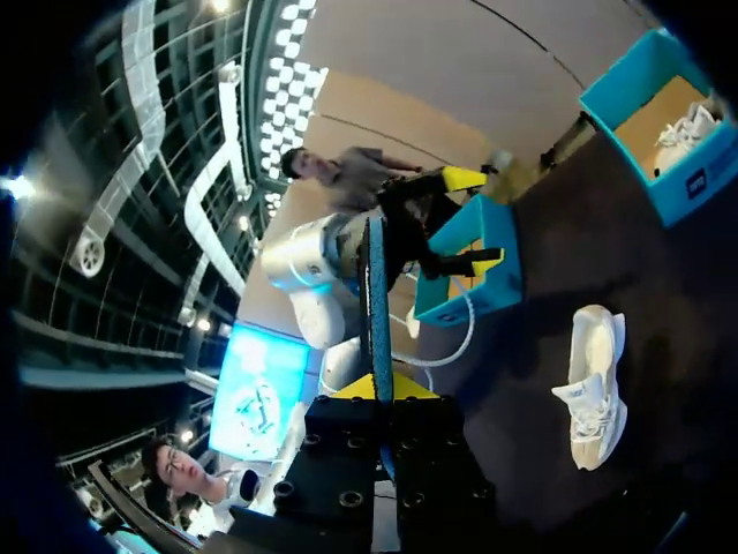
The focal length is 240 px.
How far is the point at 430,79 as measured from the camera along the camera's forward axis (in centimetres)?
102.8

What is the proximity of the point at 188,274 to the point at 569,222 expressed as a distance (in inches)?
231.21

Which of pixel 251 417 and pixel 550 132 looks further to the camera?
pixel 251 417

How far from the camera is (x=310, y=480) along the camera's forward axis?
5.0 cm

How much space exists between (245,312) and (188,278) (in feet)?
12.167

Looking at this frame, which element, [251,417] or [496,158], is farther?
[496,158]

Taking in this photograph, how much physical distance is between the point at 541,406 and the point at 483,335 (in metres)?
0.297

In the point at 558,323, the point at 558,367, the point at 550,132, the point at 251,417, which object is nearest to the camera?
the point at 558,367

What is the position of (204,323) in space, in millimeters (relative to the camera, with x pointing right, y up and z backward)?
(-4479, -992, -4740)

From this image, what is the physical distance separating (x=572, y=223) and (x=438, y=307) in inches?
17.19

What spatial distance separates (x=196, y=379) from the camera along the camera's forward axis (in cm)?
427.4

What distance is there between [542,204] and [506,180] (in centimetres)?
167.9

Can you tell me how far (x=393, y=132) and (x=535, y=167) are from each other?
1.283 meters

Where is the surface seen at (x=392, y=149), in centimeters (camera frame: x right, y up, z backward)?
(6.5, 126.6, -205.1)

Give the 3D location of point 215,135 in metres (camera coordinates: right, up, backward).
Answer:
(-3.294, 2.855, -3.163)

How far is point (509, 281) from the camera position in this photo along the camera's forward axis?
0.548 metres

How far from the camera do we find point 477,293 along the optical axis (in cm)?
55.9

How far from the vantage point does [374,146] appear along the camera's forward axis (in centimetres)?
202.9

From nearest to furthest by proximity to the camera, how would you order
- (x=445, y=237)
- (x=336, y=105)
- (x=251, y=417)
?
1. (x=445, y=237)
2. (x=251, y=417)
3. (x=336, y=105)

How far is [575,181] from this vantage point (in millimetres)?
432

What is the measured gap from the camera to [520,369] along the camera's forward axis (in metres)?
0.488

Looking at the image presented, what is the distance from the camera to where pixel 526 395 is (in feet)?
1.454

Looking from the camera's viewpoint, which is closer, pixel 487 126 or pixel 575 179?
pixel 575 179
